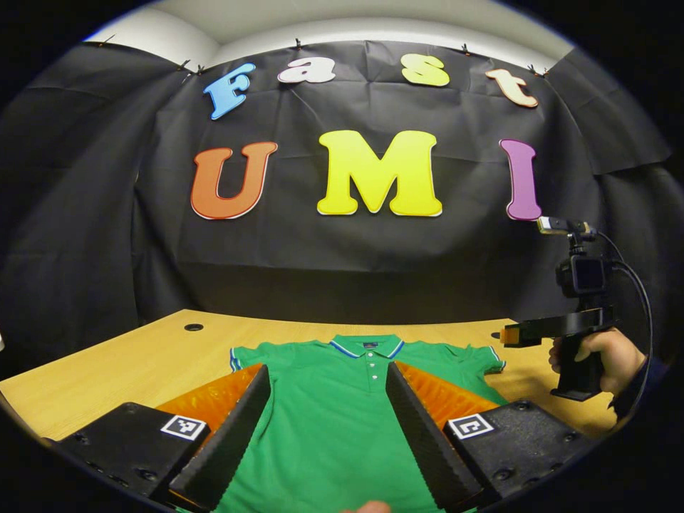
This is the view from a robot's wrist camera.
**delta depth the collar at x=370, y=345 vs the green polo shirt at x=338, y=399? Use a full sentence.**
Compared with the green polo shirt at x=338, y=399, the collar at x=370, y=345 is farther from the lens by 176 mm.

**Is point x=288, y=363 nearer to the camera than point x=446, y=256, or the other way round? Use a full sentence.**
Measured from the camera, the closer of point x=446, y=256 and point x=288, y=363 is point x=288, y=363.

**Camera-to-point x=407, y=188 range? Use a full sentence.**
The z-distance from the camera to point x=407, y=188 is 598 mm.

**If you stretched a string from point x=413, y=253 straight to the green polo shirt at x=338, y=399, how long would it be? Use a full sentence.**
Measured point to point, point x=413, y=253 and the green polo shirt at x=338, y=399 are 461 mm apart.

**What's the depth of point x=176, y=206 in this frame? Use a full sentence.**
From the lens, point x=176, y=206 is about 593 mm away.

**How far off is the collar at x=370, y=345 from point x=407, y=188? Use a full sentence.**
The real-world distance between point x=407, y=188 and the collar at x=370, y=345 is approximately 474 mm.

**Report the depth value at point x=340, y=320. Use a full sentence.**
The range from the camera to point x=340, y=320 is 619 mm.

